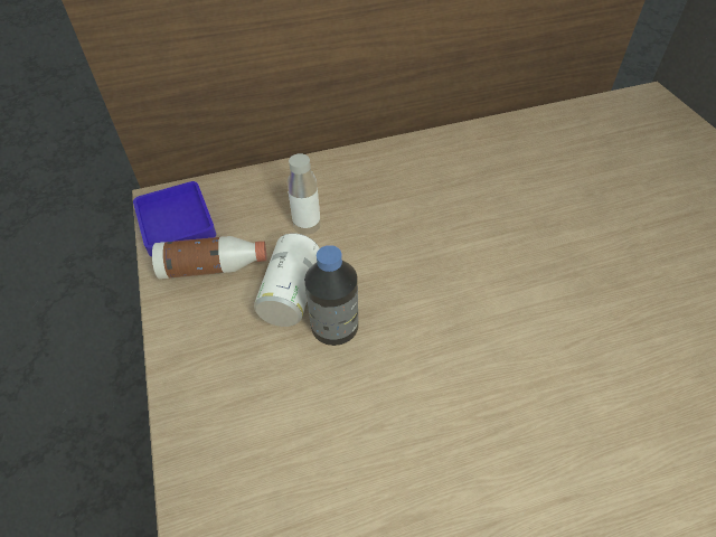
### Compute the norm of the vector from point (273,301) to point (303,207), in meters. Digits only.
0.179

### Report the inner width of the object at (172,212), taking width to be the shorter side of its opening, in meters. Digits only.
0.097

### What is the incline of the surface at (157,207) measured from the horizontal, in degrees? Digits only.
1

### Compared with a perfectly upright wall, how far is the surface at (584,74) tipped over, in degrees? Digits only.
0

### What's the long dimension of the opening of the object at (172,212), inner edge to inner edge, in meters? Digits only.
0.115

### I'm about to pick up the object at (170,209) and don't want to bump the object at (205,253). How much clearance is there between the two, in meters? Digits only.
0.011

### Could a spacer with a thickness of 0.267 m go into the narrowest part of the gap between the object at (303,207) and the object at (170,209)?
No

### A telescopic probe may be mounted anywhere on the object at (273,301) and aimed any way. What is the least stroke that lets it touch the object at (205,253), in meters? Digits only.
0.013

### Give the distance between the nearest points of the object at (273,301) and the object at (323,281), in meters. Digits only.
0.008

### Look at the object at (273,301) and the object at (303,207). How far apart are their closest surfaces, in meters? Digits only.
0.056

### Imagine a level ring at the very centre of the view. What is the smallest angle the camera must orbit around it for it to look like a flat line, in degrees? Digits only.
50

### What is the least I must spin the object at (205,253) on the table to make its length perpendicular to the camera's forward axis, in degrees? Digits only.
7

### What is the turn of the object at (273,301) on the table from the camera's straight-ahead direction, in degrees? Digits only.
11

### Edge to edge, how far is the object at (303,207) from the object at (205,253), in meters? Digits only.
0.064

